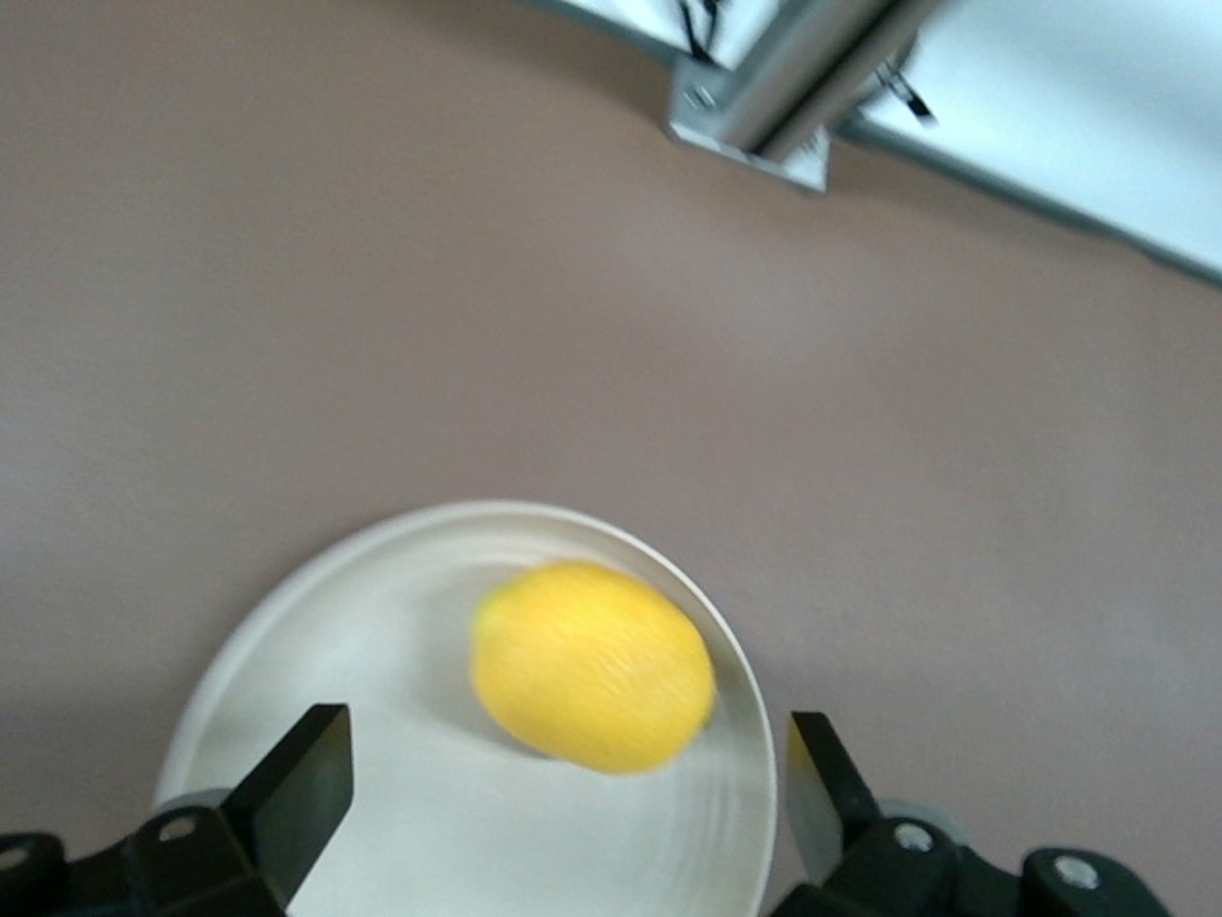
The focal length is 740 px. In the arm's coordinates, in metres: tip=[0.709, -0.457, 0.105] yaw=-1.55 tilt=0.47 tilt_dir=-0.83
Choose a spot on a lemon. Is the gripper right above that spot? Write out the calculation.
Lemon: pixel (592, 669)
Spot straight below the gripper: (517, 720)
Error right in the image ≈ 0.018 m
Error up in the image ≈ 0.014 m
Image right, in the arm's axes = (cos(yaw), sin(yaw)) = (cos(-1.55), sin(-1.55)) = (0.021, -1.000)
Image up, in the arm's axes = (-sin(yaw), cos(yaw)) = (1.000, 0.021)
Move = error right · image right + error up · image up = 0.018 · (0.021, -1.000) + 0.014 · (1.000, 0.021) = (0.014, -0.018) m
Target = tip + move = (0.709, -0.457) + (0.014, -0.018) = (0.723, -0.475) m
Length of the move = √(0.014² + (-0.018)²) = 0.023 m
Lined up (within 0.02 m)? 0.023 ≥ 0.02, so no
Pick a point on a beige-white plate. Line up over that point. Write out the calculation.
Beige-white plate: pixel (478, 826)
Spot straight below the gripper: (517, 720)
Error right in the image ≈ -0.002 m
Error up in the image ≈ -0.039 m
Image right, in the arm's axes = (cos(yaw), sin(yaw)) = (cos(-1.55), sin(-1.55)) = (0.021, -1.000)
Image up, in the arm's axes = (-sin(yaw), cos(yaw)) = (1.000, 0.021)
Move = error right · image right + error up · image up = -0.002 · (0.021, -1.000) + (-0.039) · (1.000, 0.021) = (-0.039, 0.001) m
Target = tip + move = (0.709, -0.457) + (-0.039, 0.001) = (0.670, -0.456) m
Length of the move = √((-0.039)² + 0.001²) = 0.039 m
Lined up already (within 0.02 m)? 0.039 ≥ 0.02, so no
